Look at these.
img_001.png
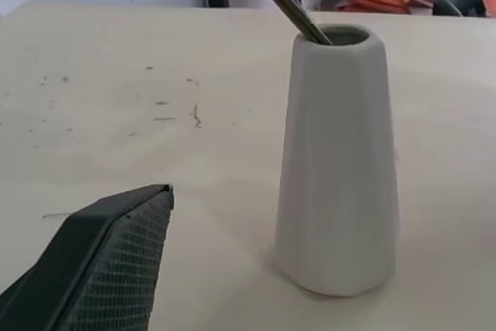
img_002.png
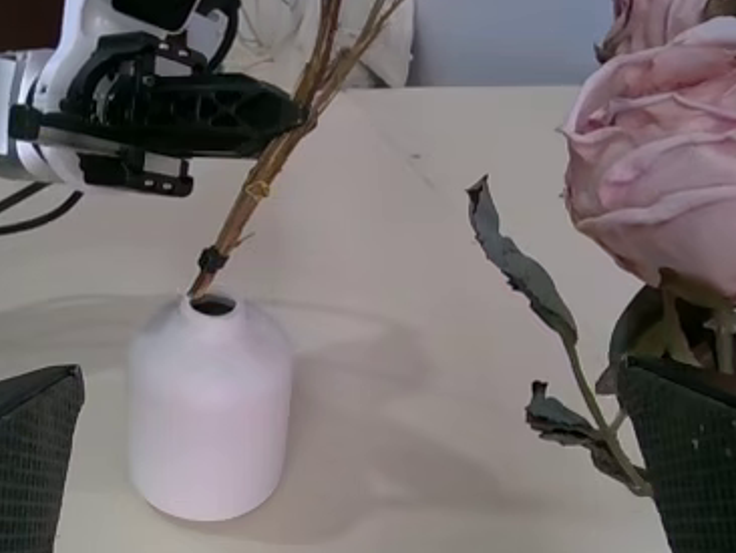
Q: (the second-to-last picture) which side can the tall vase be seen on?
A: right
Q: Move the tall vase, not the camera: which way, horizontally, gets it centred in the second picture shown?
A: right
